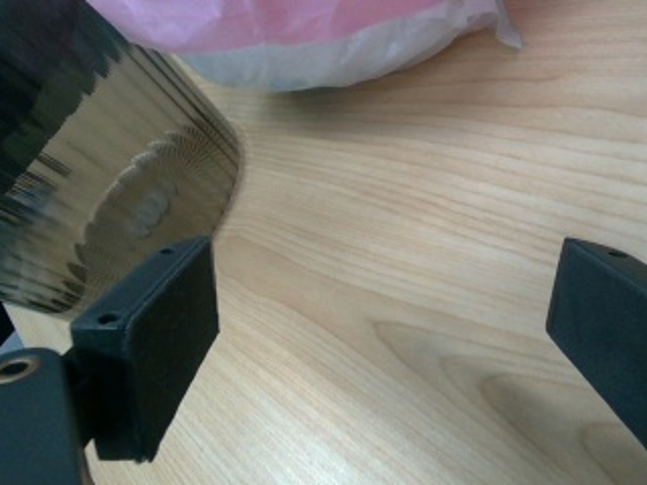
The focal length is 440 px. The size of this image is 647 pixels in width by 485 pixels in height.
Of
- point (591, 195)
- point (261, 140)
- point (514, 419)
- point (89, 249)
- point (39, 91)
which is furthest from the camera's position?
point (261, 140)

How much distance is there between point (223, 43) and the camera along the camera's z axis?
150 millimetres

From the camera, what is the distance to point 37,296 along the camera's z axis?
0.23m

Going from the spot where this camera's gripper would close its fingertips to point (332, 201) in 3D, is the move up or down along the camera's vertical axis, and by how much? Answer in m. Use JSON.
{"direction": "up", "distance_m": 0.027}

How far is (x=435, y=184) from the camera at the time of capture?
19.1 cm

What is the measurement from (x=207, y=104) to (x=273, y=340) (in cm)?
15.2

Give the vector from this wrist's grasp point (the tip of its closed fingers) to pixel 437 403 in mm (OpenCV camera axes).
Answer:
(25, 47, 31)

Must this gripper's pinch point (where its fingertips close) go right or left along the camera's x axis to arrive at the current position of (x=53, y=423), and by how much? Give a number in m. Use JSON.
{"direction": "left", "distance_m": 0.046}

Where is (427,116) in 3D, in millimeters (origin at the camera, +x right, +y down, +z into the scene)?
(51, -62, 215)

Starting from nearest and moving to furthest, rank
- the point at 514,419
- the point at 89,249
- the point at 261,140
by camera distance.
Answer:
the point at 514,419 < the point at 89,249 < the point at 261,140

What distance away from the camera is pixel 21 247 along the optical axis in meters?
0.20

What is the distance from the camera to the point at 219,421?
0.19 m

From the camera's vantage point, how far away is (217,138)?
0.26m

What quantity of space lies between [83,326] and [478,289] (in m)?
0.13

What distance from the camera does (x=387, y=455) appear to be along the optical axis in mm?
144

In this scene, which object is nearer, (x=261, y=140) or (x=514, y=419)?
(x=514, y=419)

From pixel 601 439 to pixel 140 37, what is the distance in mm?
197

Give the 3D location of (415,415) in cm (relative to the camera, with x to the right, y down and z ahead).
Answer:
(3.1, 5.8, 14.5)

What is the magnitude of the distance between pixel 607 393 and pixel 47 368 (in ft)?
0.31

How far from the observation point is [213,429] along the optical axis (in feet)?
0.62

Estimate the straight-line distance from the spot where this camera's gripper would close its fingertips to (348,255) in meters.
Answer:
0.09

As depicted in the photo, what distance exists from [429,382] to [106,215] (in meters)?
0.17

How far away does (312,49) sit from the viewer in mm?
203

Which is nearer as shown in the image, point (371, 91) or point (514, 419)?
point (514, 419)

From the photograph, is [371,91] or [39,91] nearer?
[39,91]

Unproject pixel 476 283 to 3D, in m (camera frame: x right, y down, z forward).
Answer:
(0.055, 0.015, 0.157)
